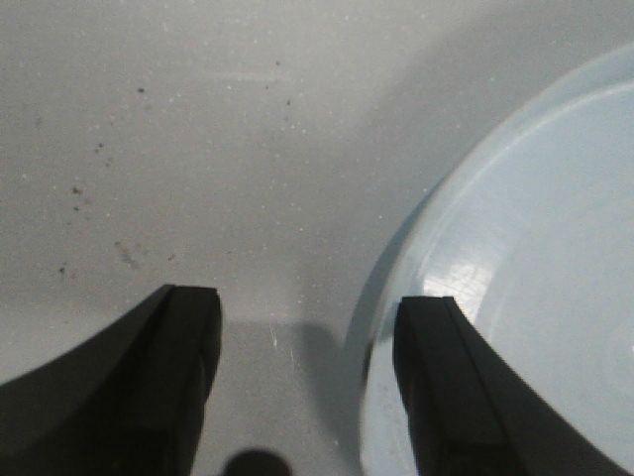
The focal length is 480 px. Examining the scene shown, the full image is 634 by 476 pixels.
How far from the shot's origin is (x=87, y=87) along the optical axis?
116 mm

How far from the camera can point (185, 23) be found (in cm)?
11.7

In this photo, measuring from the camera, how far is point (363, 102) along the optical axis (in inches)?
4.94

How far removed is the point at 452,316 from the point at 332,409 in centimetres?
5.6

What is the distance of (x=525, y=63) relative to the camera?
12.9 cm

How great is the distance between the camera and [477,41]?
4.98 inches

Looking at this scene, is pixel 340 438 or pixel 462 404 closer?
pixel 462 404

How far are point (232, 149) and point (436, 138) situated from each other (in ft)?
0.177

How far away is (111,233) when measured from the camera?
123 millimetres

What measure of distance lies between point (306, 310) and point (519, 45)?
0.091m

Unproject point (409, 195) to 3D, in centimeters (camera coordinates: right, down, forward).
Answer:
(2.5, -0.5, 13.2)

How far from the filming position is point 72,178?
12.0 cm

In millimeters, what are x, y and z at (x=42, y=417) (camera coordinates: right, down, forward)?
(-37, 27, 66)

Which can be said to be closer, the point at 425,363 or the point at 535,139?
the point at 425,363

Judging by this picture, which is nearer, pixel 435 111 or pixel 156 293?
pixel 156 293

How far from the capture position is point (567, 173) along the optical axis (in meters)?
0.135

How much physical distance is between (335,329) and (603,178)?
8.6 cm

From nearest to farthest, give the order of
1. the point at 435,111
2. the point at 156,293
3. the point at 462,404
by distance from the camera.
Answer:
the point at 462,404 < the point at 156,293 < the point at 435,111

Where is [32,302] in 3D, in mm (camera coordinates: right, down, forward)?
(-72, 22, 124)

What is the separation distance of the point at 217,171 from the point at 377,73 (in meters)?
0.048

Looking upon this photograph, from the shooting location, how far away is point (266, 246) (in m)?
0.129

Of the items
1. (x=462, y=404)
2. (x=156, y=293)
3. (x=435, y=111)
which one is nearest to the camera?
(x=462, y=404)

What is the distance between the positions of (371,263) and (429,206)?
0.87 inches
